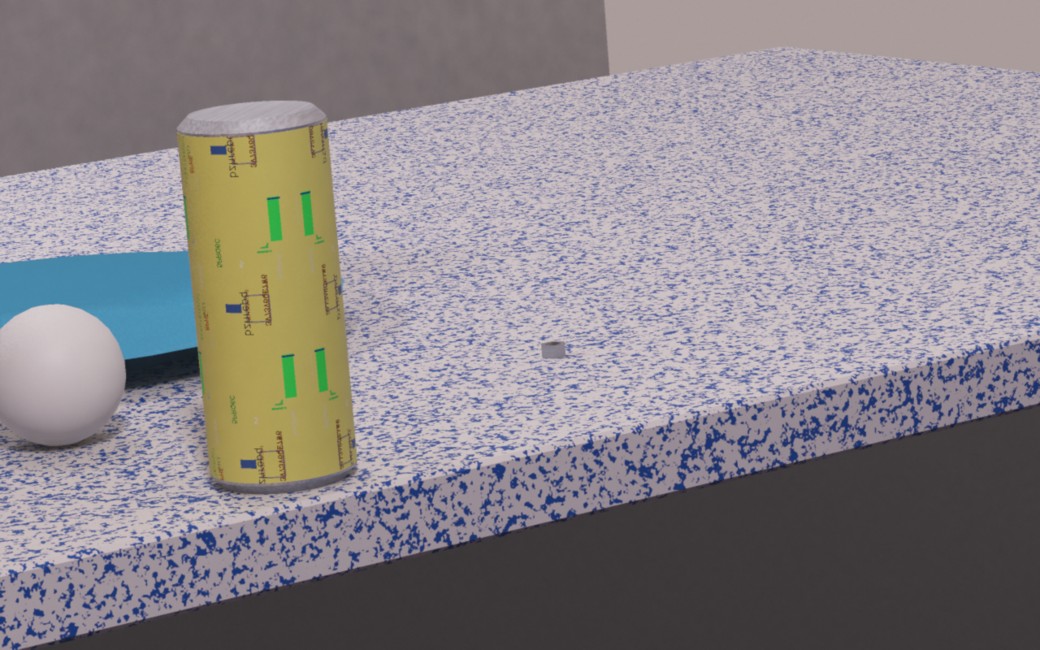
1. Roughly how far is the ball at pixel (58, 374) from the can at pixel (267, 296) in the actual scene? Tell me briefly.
Roughly 0.13 meters.
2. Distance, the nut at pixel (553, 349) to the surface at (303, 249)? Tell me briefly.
My estimate is 0.23 meters.
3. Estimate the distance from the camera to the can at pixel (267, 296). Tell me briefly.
I'd estimate 1.30 meters.
